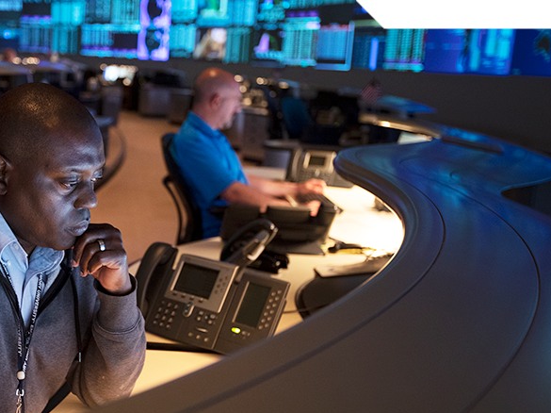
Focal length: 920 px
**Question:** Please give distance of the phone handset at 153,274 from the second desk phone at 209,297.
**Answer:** 0.5 ft.

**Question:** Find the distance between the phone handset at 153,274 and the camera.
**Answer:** 7.3 ft.

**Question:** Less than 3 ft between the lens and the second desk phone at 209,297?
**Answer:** No.

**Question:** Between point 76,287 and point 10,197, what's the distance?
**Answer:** 0.8 ft.

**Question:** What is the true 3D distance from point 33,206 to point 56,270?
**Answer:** 0.6 ft.

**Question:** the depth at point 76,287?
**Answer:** 6.2 ft.

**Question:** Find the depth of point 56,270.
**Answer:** 6.1 ft.

